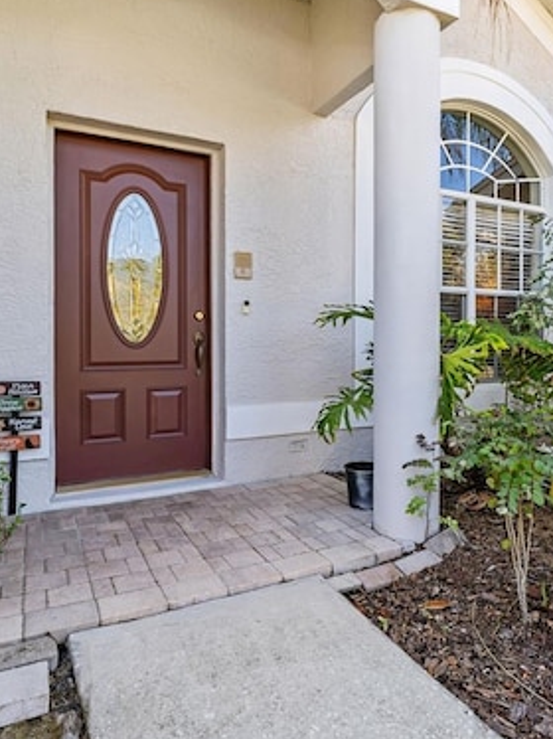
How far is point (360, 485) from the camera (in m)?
3.098
